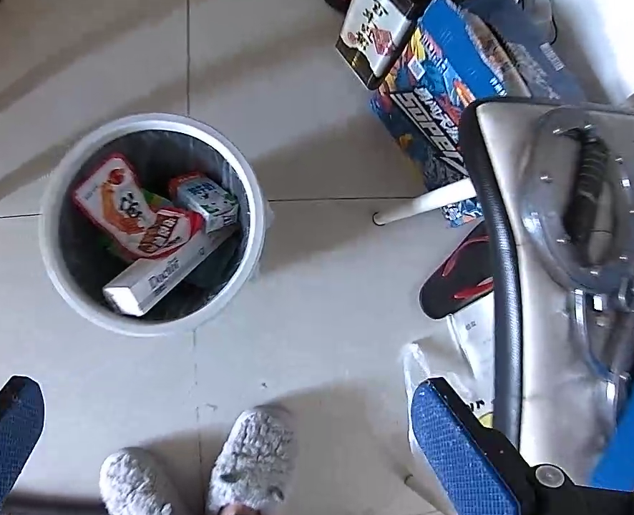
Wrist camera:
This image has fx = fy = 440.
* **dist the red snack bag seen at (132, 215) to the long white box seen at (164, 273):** 8 centimetres
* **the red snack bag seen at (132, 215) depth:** 46 centimetres
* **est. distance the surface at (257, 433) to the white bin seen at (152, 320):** 32 centimetres
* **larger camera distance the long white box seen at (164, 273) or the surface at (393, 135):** the surface at (393, 135)
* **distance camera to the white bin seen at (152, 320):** 45 centimetres
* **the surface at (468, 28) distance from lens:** 47 centimetres
